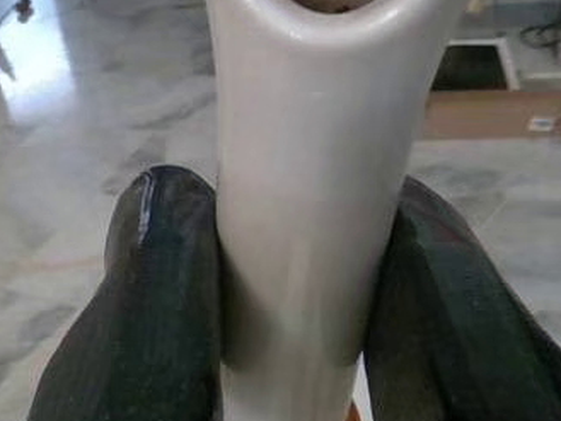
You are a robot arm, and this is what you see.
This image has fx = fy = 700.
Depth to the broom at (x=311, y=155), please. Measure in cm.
6.9 cm
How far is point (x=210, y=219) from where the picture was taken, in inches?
3.3 in
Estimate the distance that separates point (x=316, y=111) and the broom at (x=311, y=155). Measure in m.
0.005 m
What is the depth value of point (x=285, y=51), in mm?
61 mm
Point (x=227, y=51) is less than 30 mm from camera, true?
no
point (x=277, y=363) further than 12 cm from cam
no
